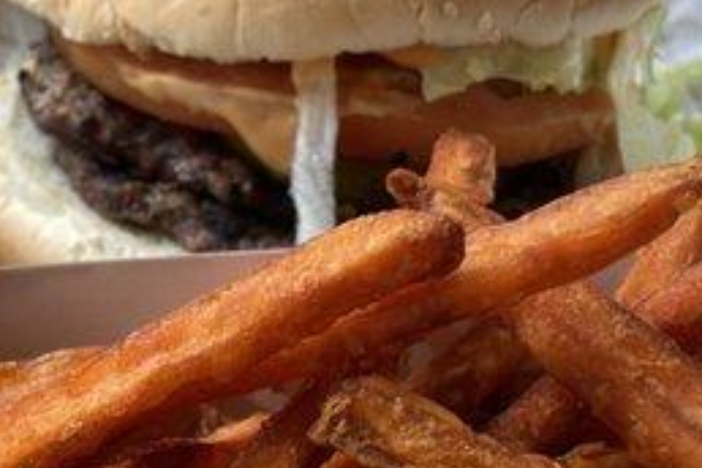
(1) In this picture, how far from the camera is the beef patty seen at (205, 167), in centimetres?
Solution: Roughly 37.9 cm
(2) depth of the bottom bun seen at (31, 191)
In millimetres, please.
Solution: Roughly 397 mm
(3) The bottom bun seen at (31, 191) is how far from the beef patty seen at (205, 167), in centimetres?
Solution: Roughly 3.4 cm
